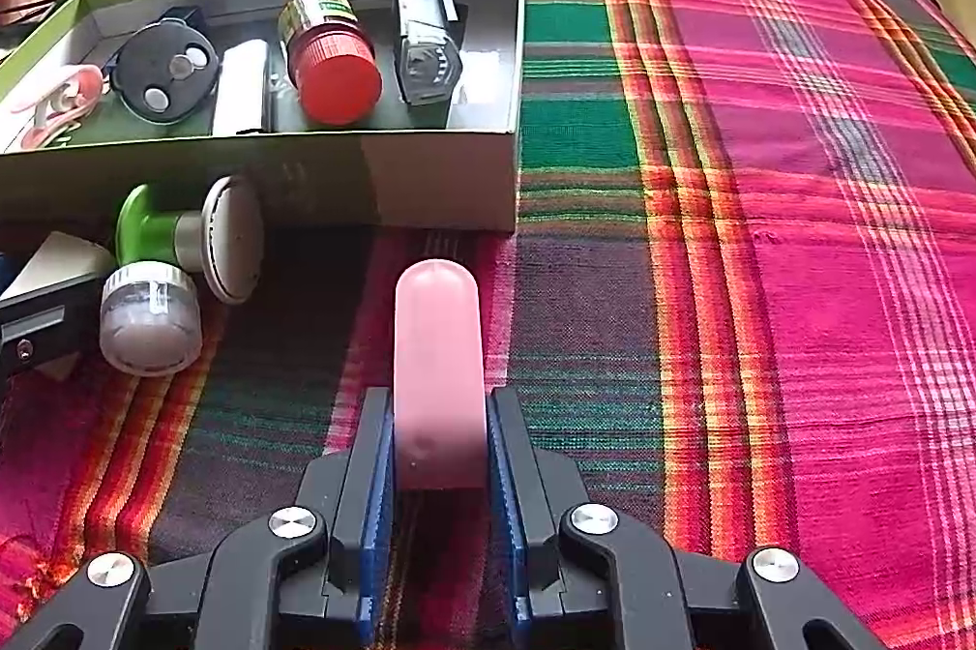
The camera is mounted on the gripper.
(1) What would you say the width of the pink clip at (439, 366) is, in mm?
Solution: Approx. 17 mm
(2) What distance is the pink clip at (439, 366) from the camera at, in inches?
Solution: Approx. 4.4 in
